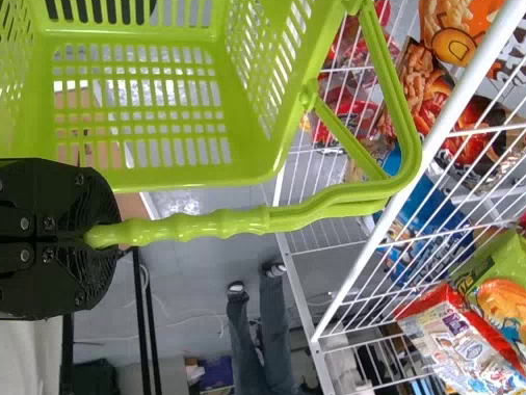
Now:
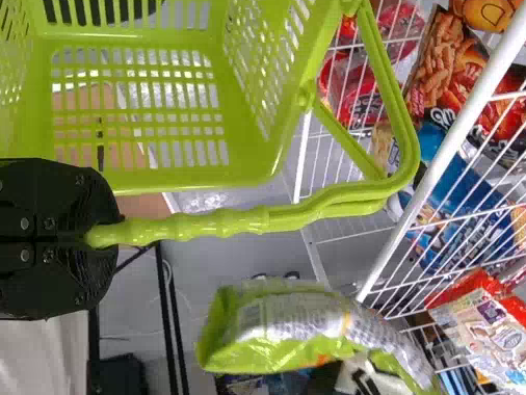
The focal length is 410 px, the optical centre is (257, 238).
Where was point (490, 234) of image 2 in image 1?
[454, 251]
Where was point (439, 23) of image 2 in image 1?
[411, 53]
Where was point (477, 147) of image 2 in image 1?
[444, 168]
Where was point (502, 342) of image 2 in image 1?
[465, 352]
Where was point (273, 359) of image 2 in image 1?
moved
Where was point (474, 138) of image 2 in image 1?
[441, 161]
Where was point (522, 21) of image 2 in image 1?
[472, 73]
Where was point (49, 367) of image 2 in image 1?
[21, 371]
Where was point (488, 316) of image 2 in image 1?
[452, 328]
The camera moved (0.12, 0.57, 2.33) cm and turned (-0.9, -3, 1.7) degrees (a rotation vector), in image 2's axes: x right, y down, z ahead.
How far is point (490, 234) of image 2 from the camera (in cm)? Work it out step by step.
In image 1: (454, 251)
Lens distortion: small
Without the rotation = (454, 251) rotated by (0.9, 3, -1.7) degrees = (481, 238)
Shift in x = 481 − 490 = -9 px, too small to triangulate
Depth by eye ≈ 54.5 cm
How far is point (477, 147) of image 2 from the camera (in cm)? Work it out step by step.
In image 1: (444, 168)
Lens distortion: small
Without the rotation = (444, 168) rotated by (0.9, 3, -1.7) degrees = (469, 153)
Shift in x = 469 − 477 = -8 px, too small to triangulate
Depth by eye ≈ 54.7 cm
